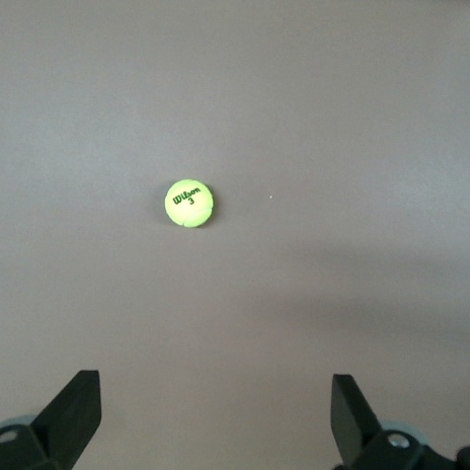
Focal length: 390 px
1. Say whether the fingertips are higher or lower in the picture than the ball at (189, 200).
Lower
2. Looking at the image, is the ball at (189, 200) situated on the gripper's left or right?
Left
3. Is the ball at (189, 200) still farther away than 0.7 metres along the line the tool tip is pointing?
No
